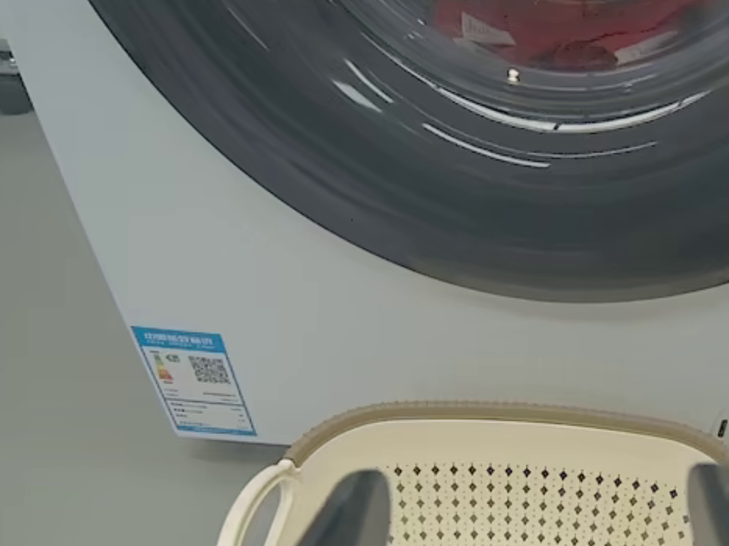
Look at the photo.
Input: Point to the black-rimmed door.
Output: (277,88)
